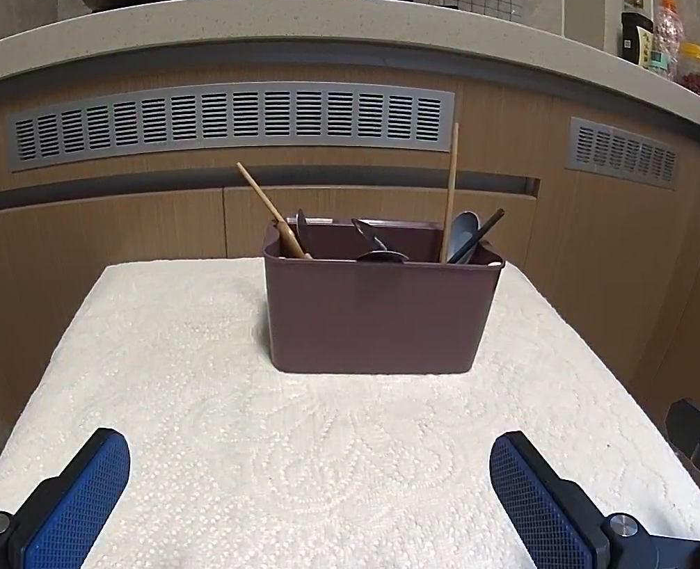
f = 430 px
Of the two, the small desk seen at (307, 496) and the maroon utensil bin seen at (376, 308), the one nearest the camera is the small desk.
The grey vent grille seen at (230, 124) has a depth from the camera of 47.3 cm.
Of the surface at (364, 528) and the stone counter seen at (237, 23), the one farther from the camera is the stone counter seen at (237, 23).
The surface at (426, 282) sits 31.7 cm from the camera.
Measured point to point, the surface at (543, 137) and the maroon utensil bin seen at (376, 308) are 40.9 cm apart.
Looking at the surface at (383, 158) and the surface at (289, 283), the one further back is the surface at (383, 158).
